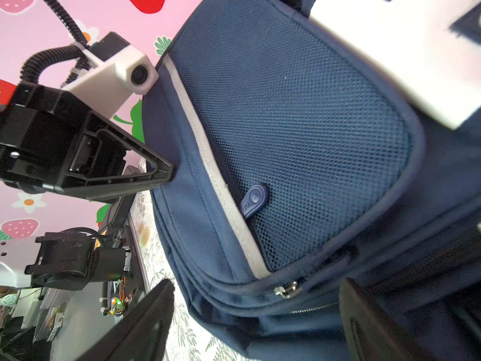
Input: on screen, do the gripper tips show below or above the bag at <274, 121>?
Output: below
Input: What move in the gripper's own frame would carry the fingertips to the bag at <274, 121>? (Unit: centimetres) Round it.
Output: 1 right, 6 up and 6 forward
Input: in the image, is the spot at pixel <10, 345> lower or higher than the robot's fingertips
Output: lower
